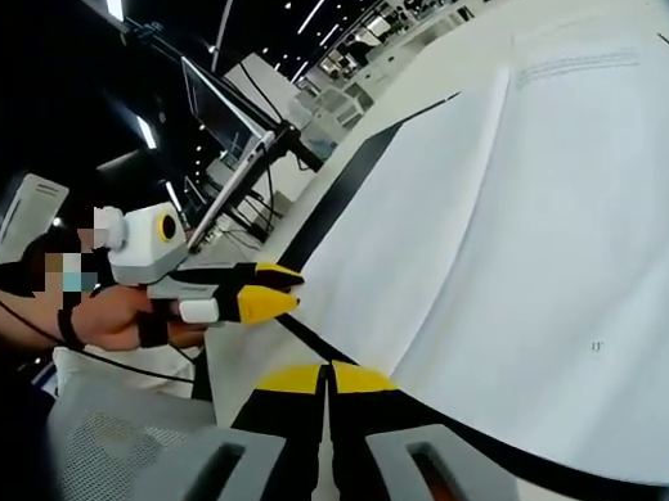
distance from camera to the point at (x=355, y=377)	9.6 centimeters
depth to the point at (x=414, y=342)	11.2 centimeters
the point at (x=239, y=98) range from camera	55.7 centimeters
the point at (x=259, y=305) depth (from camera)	20.5 centimeters
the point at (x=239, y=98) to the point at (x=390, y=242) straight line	58.5 centimeters
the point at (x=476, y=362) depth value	8.2 centimeters
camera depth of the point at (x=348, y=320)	16.1 centimeters
